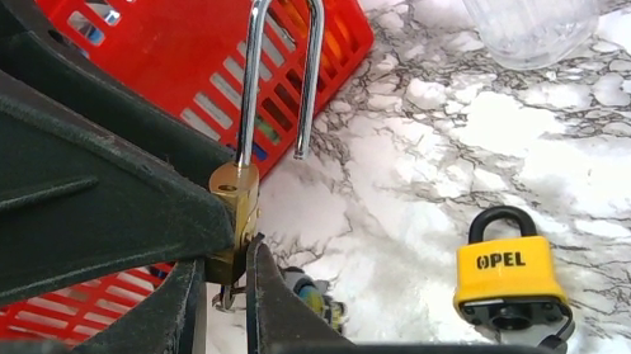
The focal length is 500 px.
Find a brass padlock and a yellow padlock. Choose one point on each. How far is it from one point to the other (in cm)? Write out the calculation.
Brass padlock: pixel (236, 180), depth ≈ 14.2 cm
Yellow padlock: pixel (509, 291), depth ≈ 23.2 cm
Difference across the image ≈ 13.5 cm
Depth difference = 23.2 - 14.2 = 9.0 cm
Total distance = sqrt(difference across the image^2 + depth difference^2) = sqrt(13.5^2 + 9.0^2) = 16.2 cm
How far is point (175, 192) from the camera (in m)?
0.12
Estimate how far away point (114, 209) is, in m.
0.12
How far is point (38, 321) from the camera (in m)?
0.39
